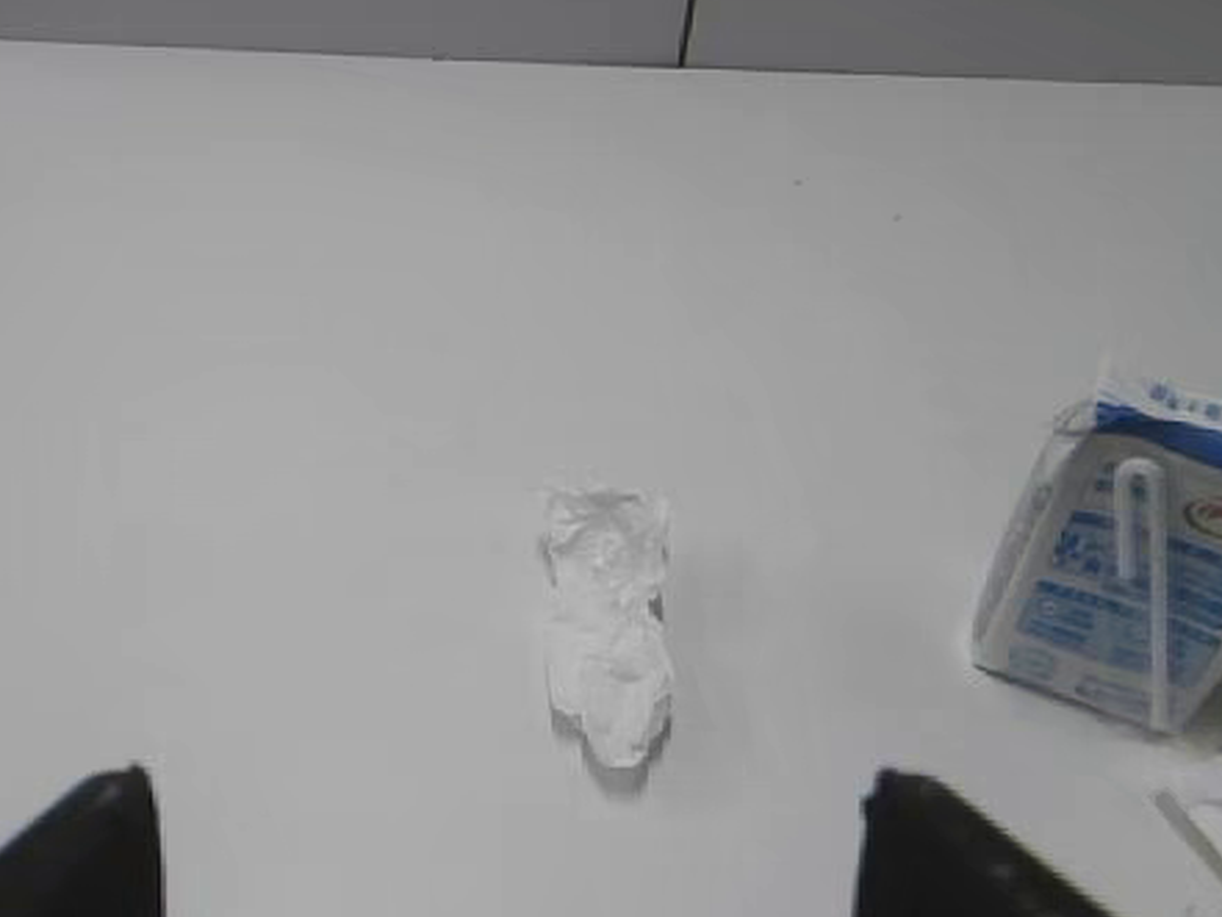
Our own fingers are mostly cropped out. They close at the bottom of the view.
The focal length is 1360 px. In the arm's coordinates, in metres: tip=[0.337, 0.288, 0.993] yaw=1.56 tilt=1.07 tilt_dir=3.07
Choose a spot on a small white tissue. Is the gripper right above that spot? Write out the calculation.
Small white tissue: pixel (608, 671)
Going straight down, the gripper lands: below the image
Offset right in the image ≈ 0.059 m
Offset up in the image ≈ 0.182 m
Image right, in the arm's axes = (cos(yaw), sin(yaw)) = (cos(1.56), sin(1.56)) = (0.011, 1.000)
Image up, in the arm's axes = (-sin(yaw), cos(yaw)) = (-1.000, 0.011)
Move = offset right × image right + offset up × image up = 0.059 × (0.011, 1.000) + 0.182 × (-1.000, 0.011) = (-0.181, 0.061) m
Goal = tip + move = (0.337, 0.288) + (-0.181, 0.061) = (0.156, 0.349) m
Distance to move = √((-0.181)² + 0.061²) = 0.191 m
Lined up (within 0.02 m)? 0.191 ≥ 0.02, so no
